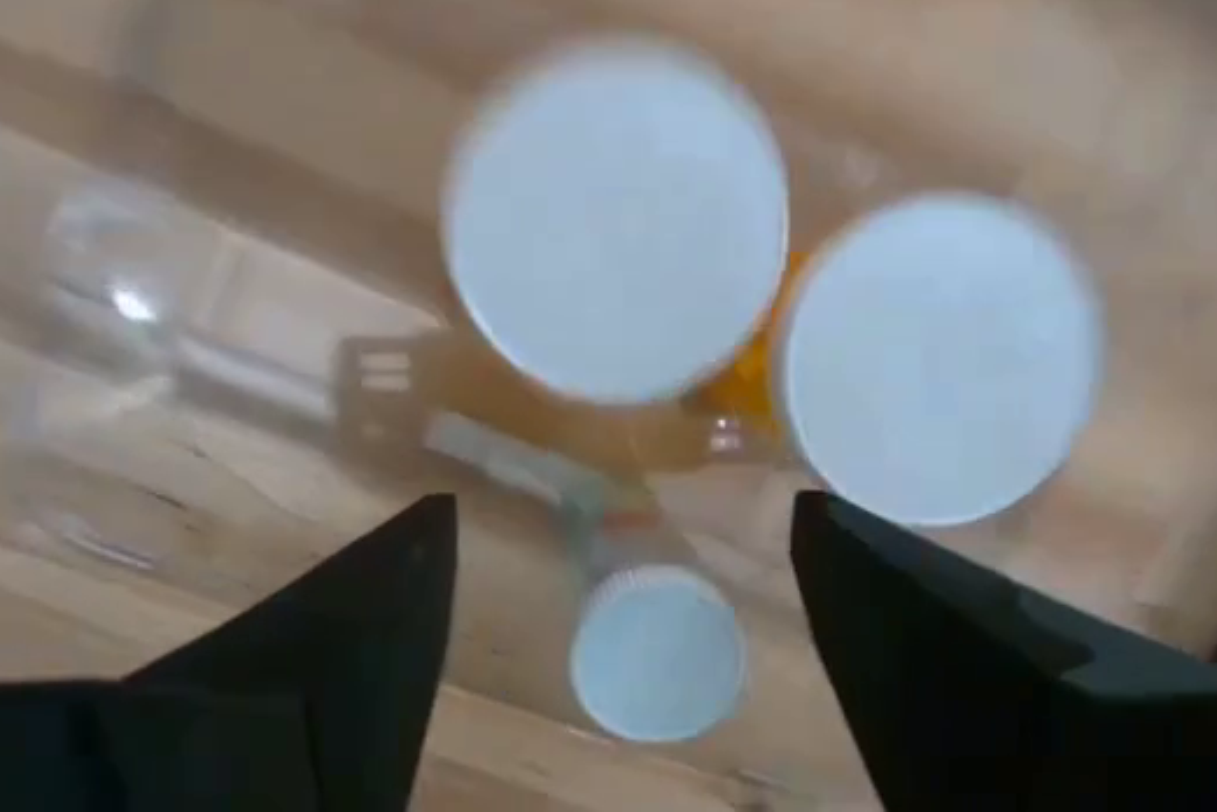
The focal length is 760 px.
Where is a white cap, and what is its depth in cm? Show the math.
Location: (945, 330)
Endpoints: (786, 323), (1091, 393)
Span in the image = √((1091 − 786)² + (393 − 323)²) = 313 px
Physical span ≈ 4.2 cm
Distance from the camera = focal length × physical span ÷ span in the image = 760 × 4.2 ÷ 313 = 10.2 cm
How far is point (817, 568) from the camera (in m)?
0.096
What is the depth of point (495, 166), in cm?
9.3
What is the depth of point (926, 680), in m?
0.073
